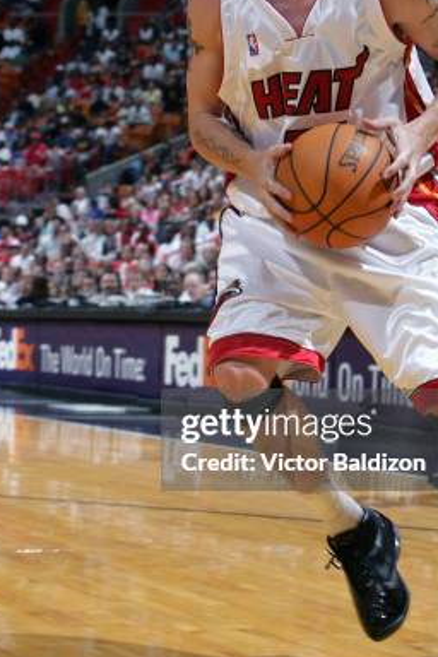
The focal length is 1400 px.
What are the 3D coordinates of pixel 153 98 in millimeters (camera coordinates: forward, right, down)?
(22299, -1053, -3671)

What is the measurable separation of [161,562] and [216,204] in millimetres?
10146

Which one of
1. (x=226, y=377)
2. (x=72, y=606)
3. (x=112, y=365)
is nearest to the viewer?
(x=226, y=377)

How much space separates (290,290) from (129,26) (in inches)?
986

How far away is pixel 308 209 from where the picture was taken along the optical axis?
320 centimetres

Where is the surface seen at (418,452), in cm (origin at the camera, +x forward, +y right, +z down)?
(768, 109, 68)

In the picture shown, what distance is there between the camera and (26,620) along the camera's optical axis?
3.93 metres

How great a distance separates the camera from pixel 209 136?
3.48 m

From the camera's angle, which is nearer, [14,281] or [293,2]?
[293,2]

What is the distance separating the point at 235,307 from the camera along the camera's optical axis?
3.43m

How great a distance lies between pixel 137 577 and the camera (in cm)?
453

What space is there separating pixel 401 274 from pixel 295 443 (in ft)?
1.62

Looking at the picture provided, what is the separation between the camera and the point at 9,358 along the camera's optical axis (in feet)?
44.1

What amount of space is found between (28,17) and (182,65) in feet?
18.5

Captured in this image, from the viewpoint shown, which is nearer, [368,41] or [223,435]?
[368,41]

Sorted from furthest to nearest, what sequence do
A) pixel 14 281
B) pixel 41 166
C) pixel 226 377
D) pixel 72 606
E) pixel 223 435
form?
pixel 41 166 → pixel 14 281 → pixel 223 435 → pixel 72 606 → pixel 226 377

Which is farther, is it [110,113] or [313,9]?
[110,113]

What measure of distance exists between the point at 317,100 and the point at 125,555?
6.89ft

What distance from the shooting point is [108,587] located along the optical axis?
14.3 feet

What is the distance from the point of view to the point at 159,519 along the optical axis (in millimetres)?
5780

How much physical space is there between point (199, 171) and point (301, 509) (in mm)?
11325

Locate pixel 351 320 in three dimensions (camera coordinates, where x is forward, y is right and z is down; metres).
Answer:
(3.41, 0.32, -0.02)

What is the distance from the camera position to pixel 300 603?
165 inches
